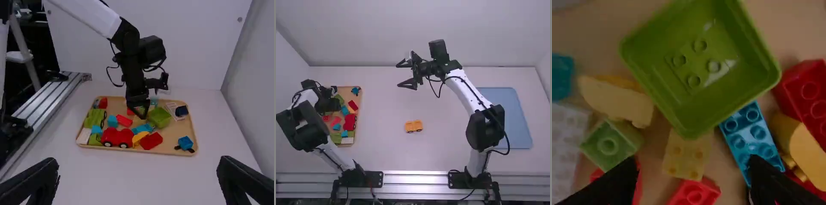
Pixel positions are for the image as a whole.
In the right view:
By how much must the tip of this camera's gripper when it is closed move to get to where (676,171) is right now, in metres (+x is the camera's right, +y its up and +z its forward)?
(-0.013, -0.018, 0.034)

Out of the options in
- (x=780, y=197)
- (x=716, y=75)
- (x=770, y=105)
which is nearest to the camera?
(x=780, y=197)

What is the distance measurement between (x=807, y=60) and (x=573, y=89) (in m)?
0.184

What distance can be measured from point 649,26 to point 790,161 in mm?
130

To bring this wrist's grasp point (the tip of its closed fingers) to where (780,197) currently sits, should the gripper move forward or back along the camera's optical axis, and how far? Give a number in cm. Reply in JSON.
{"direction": "back", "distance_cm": 3.2}

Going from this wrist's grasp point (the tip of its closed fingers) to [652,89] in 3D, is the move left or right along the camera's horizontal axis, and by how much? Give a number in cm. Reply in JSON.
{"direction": "left", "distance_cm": 2.3}

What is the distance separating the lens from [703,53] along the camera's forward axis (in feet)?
0.351

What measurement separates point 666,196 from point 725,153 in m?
0.069

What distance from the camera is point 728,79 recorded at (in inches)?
4.24

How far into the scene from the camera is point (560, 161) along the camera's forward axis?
0.140 meters

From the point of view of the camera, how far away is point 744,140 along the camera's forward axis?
125 mm

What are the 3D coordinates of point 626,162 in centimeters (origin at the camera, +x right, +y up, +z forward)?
(-3.3, -2.9, 8.1)

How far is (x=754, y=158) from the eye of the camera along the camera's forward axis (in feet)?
0.287

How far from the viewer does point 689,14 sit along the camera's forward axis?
0.093 m

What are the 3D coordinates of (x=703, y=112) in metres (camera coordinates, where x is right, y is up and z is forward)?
(0.006, -0.005, 0.103)

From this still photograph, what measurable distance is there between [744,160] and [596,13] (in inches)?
6.24

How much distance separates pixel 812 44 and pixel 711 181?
5.59 inches

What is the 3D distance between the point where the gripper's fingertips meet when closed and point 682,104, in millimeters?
39

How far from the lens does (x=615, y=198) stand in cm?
7.0

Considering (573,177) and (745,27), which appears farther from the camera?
(573,177)

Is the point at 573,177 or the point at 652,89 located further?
the point at 573,177

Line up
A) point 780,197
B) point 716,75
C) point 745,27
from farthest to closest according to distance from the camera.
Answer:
1. point 716,75
2. point 745,27
3. point 780,197

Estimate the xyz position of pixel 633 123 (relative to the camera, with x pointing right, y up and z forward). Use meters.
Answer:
(-0.039, -0.012, 0.109)

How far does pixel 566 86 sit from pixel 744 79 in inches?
5.07

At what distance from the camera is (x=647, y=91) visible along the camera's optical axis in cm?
9.2

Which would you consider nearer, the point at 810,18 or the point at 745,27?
the point at 745,27

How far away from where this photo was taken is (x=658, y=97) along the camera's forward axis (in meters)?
0.095
